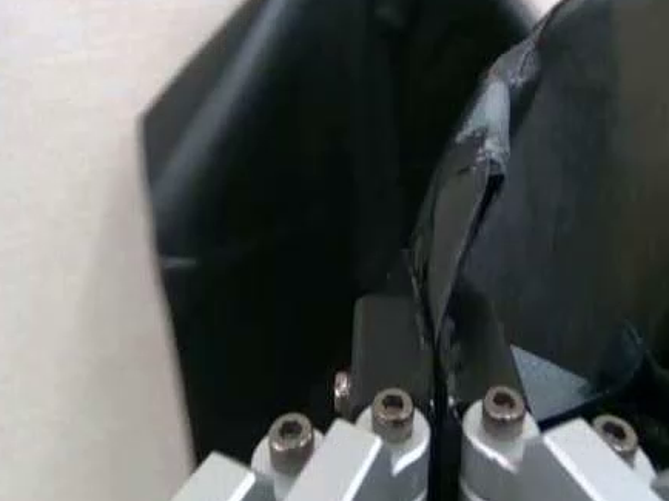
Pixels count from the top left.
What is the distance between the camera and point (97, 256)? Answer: 26.2 centimetres
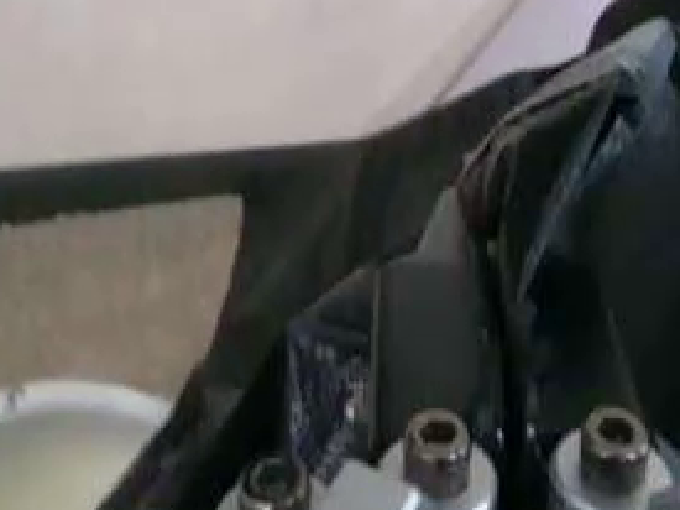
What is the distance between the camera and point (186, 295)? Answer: 78.3 centimetres
